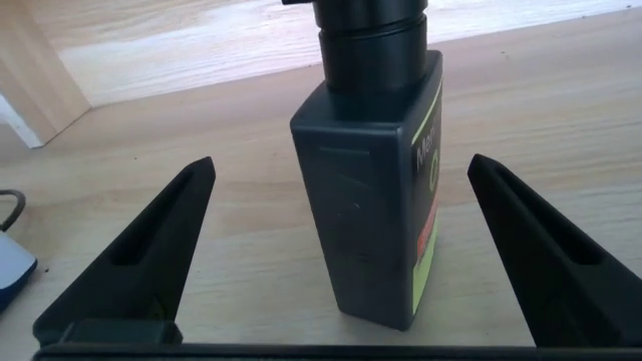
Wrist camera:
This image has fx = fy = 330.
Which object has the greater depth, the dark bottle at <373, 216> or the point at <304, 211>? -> The point at <304, 211>.
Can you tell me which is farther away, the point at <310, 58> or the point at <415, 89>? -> The point at <310, 58>.
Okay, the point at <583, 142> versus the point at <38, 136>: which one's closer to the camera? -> The point at <583, 142>.
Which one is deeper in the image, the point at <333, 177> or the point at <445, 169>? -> The point at <445, 169>.
